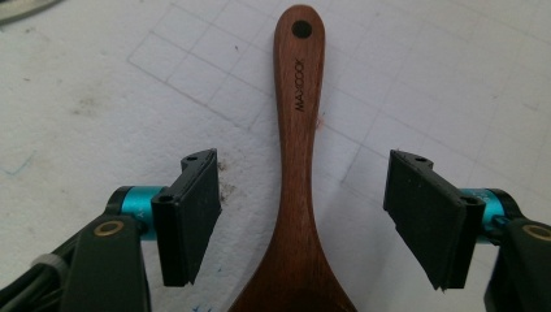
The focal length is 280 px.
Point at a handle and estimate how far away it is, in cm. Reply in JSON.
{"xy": [299, 37], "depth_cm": 11.3}
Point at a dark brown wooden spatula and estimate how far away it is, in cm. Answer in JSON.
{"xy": [293, 282], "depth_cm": 8.7}
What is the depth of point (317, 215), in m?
0.119
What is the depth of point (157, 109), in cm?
13.1
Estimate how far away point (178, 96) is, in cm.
13.3
